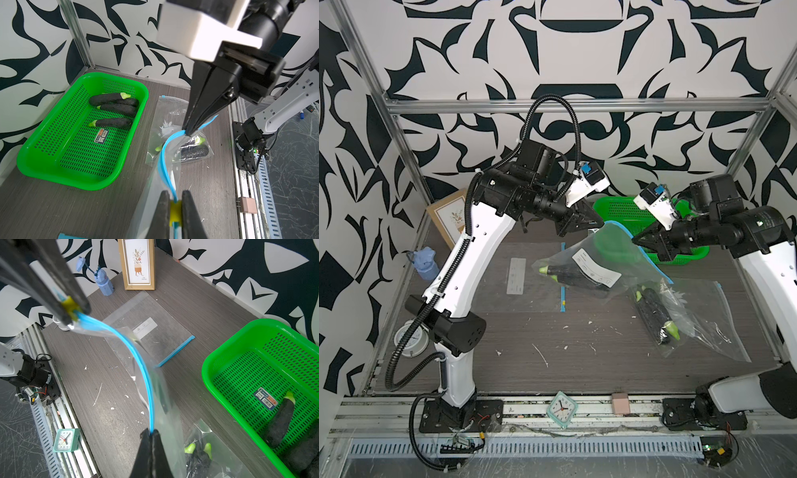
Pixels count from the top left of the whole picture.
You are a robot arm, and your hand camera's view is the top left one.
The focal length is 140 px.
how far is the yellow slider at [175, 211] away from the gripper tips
0.5 inches
